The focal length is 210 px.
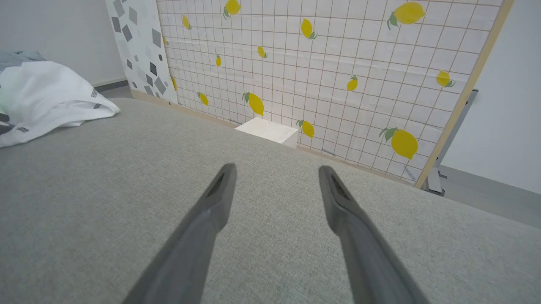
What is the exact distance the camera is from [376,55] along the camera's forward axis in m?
0.605

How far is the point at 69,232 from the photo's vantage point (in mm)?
174

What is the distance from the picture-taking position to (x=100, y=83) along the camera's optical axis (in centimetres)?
161.0

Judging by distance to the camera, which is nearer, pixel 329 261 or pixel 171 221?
pixel 329 261

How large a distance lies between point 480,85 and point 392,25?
14.62 inches

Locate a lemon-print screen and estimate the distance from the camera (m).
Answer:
(338, 63), 0.671 m

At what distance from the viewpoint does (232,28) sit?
81.9cm

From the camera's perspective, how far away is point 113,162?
26.1cm

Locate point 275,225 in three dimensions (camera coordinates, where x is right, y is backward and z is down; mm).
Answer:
(5, -189, 67)

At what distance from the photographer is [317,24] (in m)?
0.653

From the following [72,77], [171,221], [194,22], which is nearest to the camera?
[171,221]

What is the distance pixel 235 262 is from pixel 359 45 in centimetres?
68.1

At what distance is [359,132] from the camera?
2.407 ft

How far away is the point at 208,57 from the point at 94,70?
4.075 ft

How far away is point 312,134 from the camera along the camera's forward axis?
2.769 feet

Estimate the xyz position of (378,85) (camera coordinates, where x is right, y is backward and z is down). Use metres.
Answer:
(0.334, -0.638, -0.205)

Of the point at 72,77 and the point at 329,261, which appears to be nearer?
the point at 329,261

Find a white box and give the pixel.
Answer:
(267,130)

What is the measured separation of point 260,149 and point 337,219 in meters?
0.230
